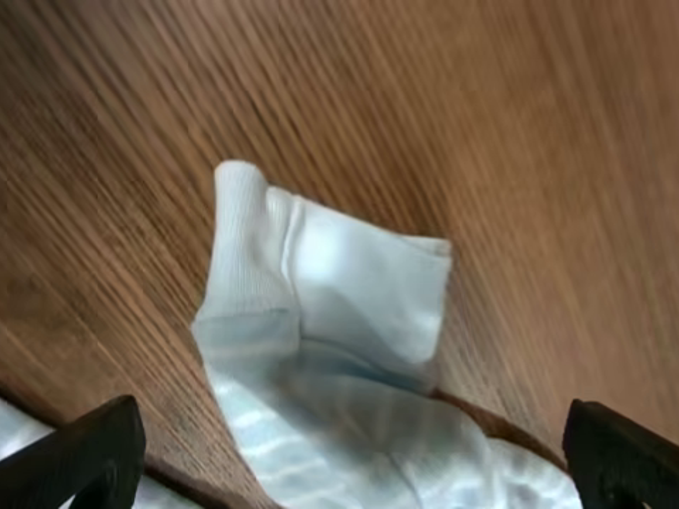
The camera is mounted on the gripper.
Question: Estimate, in the real 3D scene, the distance from the surface at x=169, y=188 to the surface at x=171, y=44. Answer in a sentence.
Answer: It's about 3.1 centimeters.

Question: What's the camera depth reading for the surface at x=135, y=443? Tell me briefly.
Answer: Somewhere near 9.4 centimeters.

Question: please estimate depth for the surface at x=171, y=44
Tell me briefly.
Answer: Depth: 10.0 centimeters.

Question: Which one's nearer, the surface at x=181, y=187 or the surface at x=41, y=468? Answer in a sentence.
Answer: The surface at x=41, y=468 is in front.

Question: Estimate the distance from the camera to the surface at x=173, y=280. Tell me briefly.
Answer: Approximately 11.5 centimeters.

Question: If I'm looking through this camera, how far away is the surface at x=169, y=188? Tell me briefly.
Answer: Estimated at 10.9 centimeters.

